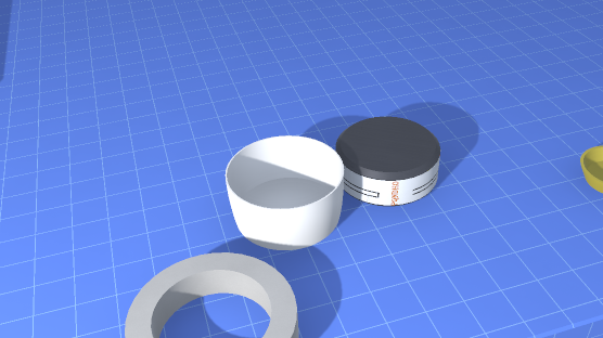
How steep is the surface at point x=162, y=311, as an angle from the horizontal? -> 90°
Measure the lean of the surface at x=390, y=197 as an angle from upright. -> 0°
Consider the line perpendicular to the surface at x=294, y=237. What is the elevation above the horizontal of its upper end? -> 6°
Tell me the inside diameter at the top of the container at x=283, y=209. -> 0.09 metres
